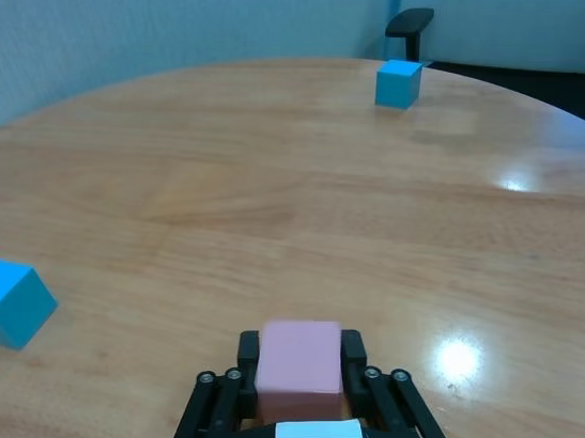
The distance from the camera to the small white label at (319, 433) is 10.4 cm.
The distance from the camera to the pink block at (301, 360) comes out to 14.9 cm.
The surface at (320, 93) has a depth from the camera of 40.9 cm.
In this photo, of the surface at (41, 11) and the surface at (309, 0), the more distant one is the surface at (309, 0).
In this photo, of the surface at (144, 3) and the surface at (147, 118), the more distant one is the surface at (144, 3).
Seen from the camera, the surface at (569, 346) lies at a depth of 18.5 cm.
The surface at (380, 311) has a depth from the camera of 20.5 cm.
